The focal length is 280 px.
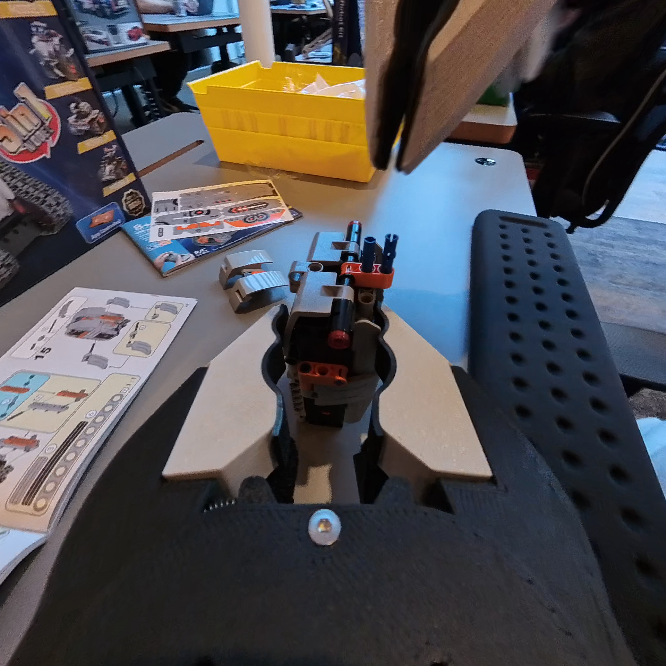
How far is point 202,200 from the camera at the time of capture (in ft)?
1.268

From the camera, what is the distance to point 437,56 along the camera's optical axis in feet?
0.237

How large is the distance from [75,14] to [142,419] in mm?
2159

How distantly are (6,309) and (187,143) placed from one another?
0.440 m

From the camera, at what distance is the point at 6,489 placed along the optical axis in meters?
0.159

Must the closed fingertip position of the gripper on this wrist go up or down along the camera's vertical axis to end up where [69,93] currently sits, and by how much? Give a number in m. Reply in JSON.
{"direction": "up", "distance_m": 0.206}

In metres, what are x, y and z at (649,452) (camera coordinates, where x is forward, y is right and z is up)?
(0.207, 0.235, -0.089)

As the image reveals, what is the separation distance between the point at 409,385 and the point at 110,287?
1.041ft

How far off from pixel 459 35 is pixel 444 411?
96mm

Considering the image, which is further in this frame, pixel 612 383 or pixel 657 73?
pixel 657 73

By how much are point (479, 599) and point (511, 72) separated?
0.483 ft

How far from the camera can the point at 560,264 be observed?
27.6 centimetres

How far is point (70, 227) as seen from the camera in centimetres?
29.0

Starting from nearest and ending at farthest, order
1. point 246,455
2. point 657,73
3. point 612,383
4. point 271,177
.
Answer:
point 246,455 → point 612,383 → point 271,177 → point 657,73

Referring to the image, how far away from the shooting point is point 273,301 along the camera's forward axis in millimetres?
269

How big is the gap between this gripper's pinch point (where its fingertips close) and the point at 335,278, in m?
0.036

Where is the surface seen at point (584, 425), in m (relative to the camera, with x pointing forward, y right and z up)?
(0.173, 0.156, -0.057)

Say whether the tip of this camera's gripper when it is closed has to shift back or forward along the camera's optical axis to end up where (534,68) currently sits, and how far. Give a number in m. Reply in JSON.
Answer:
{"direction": "back", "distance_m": 0.051}

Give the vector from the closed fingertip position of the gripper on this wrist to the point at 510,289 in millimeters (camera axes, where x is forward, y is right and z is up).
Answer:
(99, 161, 25)

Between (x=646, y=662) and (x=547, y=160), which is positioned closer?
(x=646, y=662)

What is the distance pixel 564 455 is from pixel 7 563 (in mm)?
295

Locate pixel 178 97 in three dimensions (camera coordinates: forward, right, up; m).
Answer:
(2.754, -1.520, 2.323)

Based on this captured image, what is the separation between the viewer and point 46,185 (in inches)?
10.30

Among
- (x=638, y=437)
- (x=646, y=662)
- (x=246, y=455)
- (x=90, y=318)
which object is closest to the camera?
(x=246, y=455)

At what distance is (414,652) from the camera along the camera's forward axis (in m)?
0.038

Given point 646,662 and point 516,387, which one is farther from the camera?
point 516,387

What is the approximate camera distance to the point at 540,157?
932 millimetres
